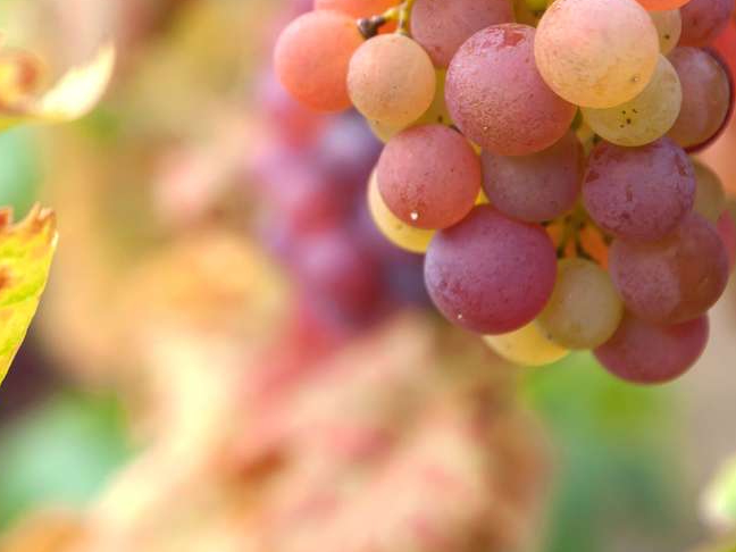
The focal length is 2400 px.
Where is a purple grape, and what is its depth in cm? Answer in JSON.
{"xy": [490, 270], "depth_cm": 29.0}
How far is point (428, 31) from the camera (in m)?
0.30
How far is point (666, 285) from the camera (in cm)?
29.3
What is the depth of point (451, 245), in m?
0.29
